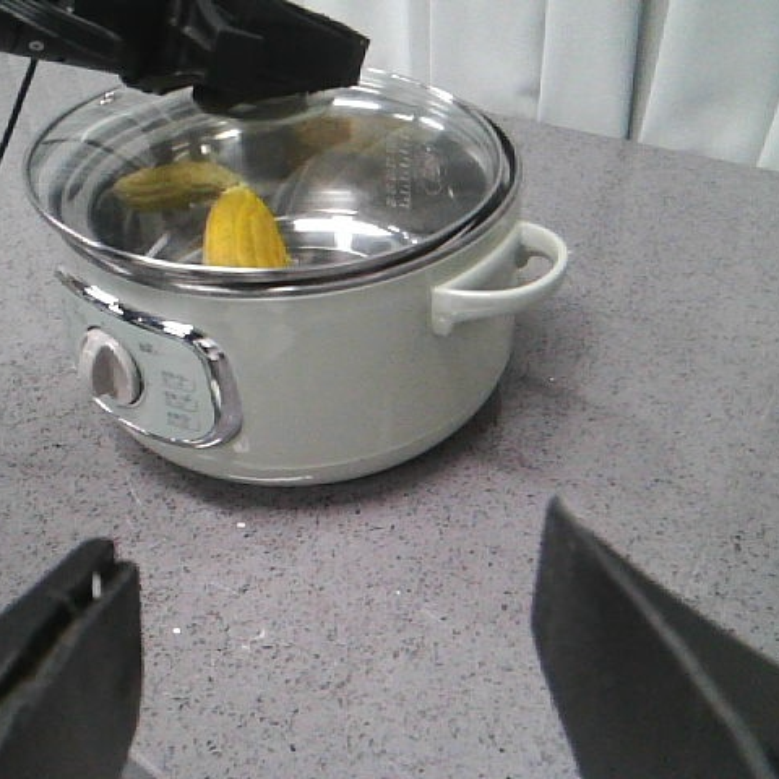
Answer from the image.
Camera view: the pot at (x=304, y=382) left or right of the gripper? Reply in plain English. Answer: To bring the tool in line with the pot at (x=304, y=382), nudge it left.
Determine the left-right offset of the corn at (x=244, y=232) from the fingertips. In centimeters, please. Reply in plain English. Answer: To be in line with the corn at (x=244, y=232), the fingertips should slide 4.6 cm left.
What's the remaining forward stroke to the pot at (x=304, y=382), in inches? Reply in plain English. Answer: In the pointing direction, the distance still to close between the jaws and the pot at (x=304, y=382) is 9.0 in.
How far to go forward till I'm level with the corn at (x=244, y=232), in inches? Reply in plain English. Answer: For the fingertips to be even with the corn at (x=244, y=232), the arm must advance 13.7 in.
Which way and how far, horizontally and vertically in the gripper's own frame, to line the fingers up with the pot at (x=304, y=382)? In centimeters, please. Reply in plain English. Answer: Aligning the claw with the pot at (x=304, y=382) in gripper coordinates takes 1.0 cm left and 5.7 cm down.
